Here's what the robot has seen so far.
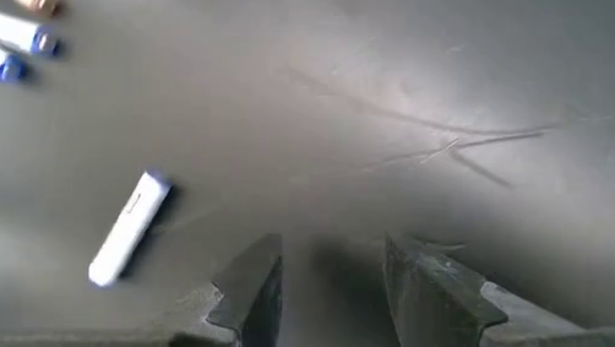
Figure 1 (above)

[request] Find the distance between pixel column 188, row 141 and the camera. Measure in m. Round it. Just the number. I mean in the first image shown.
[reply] 0.14
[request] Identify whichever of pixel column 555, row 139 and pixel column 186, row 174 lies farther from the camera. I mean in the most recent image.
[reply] pixel column 186, row 174
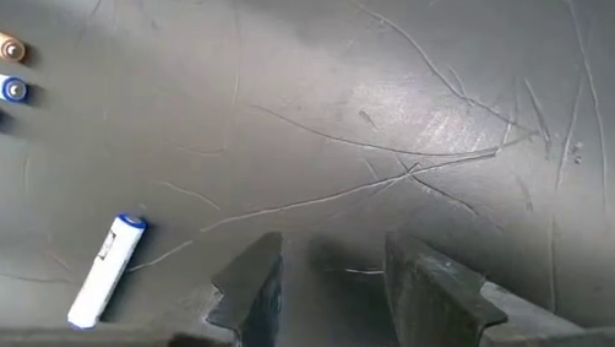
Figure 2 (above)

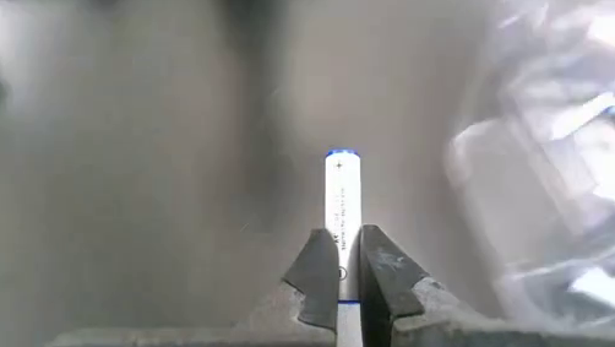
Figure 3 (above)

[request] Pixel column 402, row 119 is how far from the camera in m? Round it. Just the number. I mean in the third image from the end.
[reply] 0.12
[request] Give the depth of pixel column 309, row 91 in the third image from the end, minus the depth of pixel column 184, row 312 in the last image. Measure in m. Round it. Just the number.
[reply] -0.09
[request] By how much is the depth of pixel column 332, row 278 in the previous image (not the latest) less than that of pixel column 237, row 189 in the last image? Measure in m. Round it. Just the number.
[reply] 0.14
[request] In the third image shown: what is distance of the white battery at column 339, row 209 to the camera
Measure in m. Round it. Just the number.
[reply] 0.11
